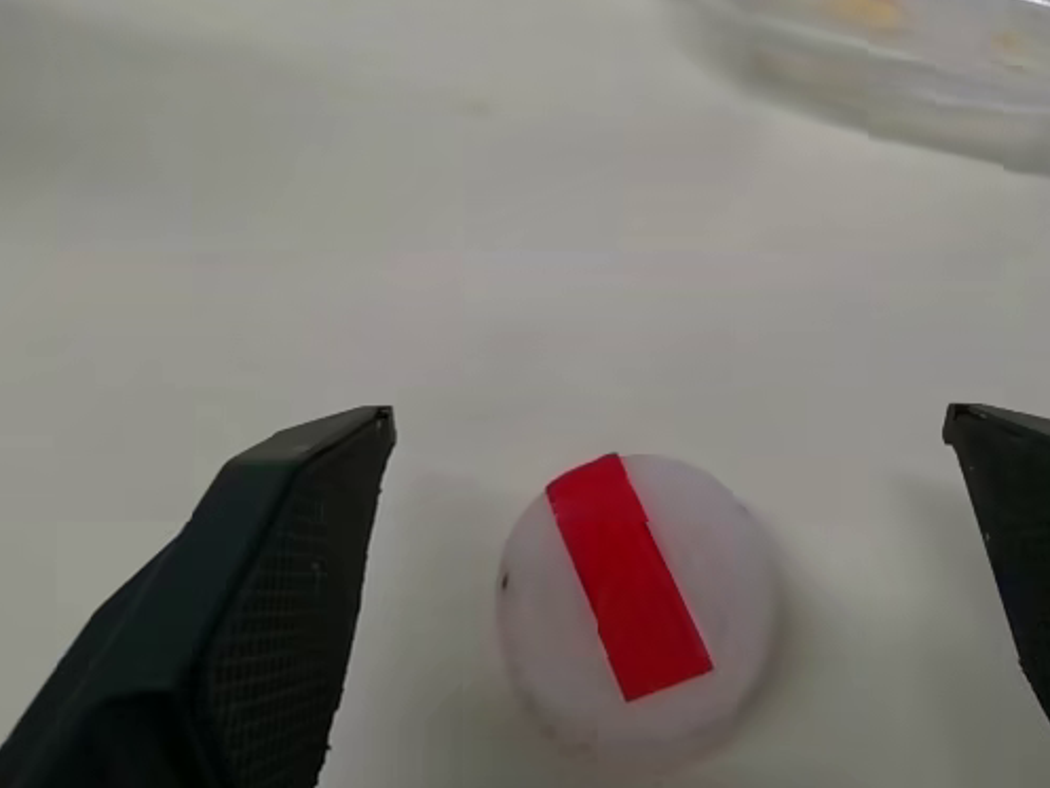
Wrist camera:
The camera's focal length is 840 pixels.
Input: Do you know how wide the red-and-white cap is? (Unit: mm) Number only.
Output: 33
Input: Quick one: depth of the red-and-white cap? (Unit: mm) Number only.
Output: 96
